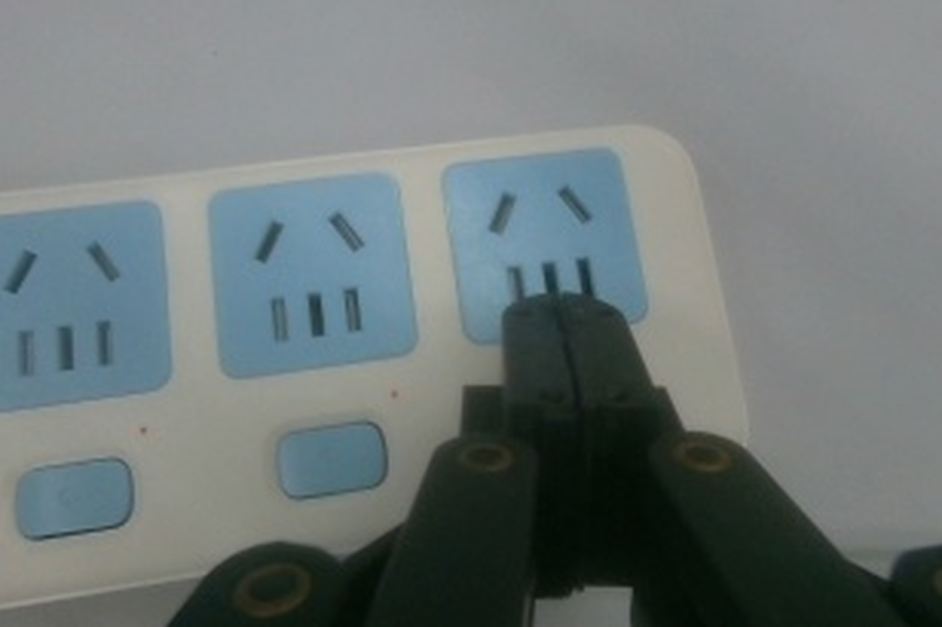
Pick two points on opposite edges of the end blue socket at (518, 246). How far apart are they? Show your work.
Actual size: about 3.4 cm
Endpoints: (454, 257), (632, 227)
Apparent size = sqrt((632 - 454)^2 + (257 - 227)^2) = 181 px
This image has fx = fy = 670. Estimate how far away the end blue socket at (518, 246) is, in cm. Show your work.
Depth = focal length * actual size / apparent size = 670 * 3.4 / 181 = 12.6 cm
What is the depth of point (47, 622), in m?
0.13
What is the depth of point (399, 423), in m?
0.12
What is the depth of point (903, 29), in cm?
17.3
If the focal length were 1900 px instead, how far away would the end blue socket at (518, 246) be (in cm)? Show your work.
Depth = focal length * actual size / apparent size = 1900 * 3.4 / 181 = 35.7 cm
